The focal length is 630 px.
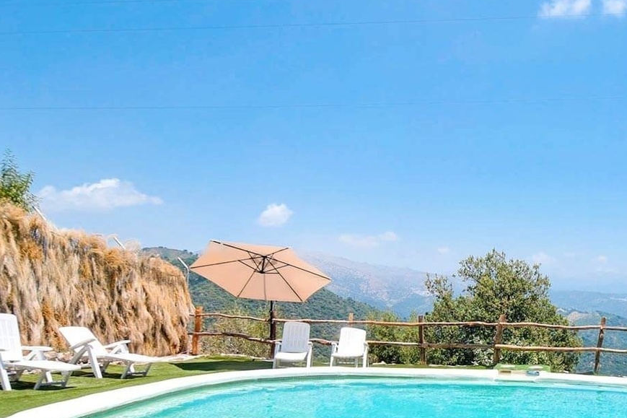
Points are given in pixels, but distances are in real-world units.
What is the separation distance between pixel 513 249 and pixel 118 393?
69.4ft

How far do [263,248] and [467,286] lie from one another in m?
15.9

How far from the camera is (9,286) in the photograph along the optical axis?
31.8ft

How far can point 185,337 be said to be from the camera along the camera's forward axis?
13330 millimetres

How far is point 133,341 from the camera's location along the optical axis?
12.0m

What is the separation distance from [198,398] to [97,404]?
5.59ft

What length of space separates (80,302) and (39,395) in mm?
3922

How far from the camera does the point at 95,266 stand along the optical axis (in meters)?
11.6

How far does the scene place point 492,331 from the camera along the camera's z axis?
21461mm

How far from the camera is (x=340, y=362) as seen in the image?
592 inches

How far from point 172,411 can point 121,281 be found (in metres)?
5.06

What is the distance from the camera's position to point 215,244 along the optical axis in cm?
1180

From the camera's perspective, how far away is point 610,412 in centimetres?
705

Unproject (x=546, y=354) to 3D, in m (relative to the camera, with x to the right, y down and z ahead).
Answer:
(7.73, 4.84, 19.44)

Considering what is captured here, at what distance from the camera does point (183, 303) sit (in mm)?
13460

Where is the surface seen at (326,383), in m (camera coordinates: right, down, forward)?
(0.23, 2.70, 9.63)

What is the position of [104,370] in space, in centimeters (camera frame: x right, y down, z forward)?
(-299, 246, 1010)
